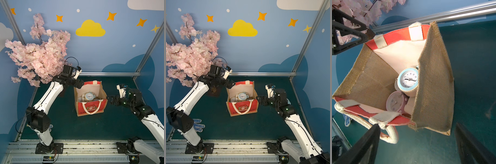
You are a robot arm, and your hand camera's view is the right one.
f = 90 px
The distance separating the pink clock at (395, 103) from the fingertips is 0.26 m.
